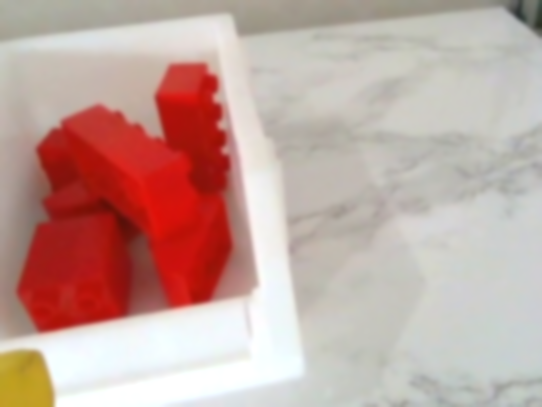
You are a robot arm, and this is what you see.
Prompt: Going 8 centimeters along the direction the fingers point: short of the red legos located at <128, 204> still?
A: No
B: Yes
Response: B

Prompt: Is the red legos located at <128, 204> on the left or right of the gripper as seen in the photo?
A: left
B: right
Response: A

